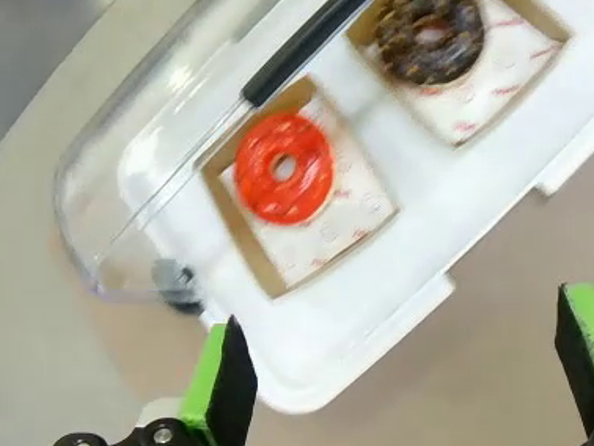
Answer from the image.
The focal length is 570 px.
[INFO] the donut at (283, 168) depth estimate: 0.472 metres
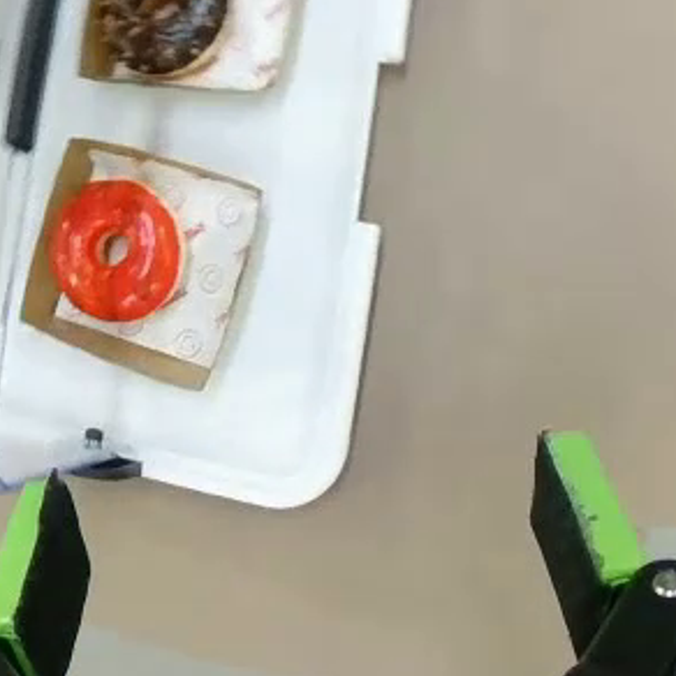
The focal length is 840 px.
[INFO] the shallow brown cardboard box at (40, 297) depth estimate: 0.548 metres
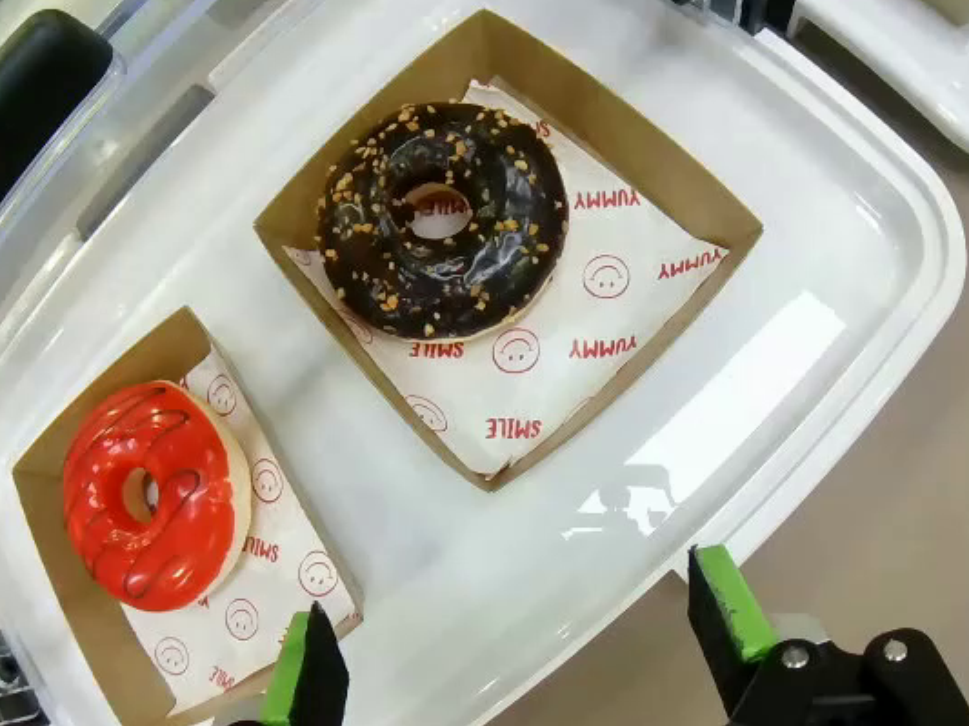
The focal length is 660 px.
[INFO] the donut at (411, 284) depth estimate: 0.229 metres
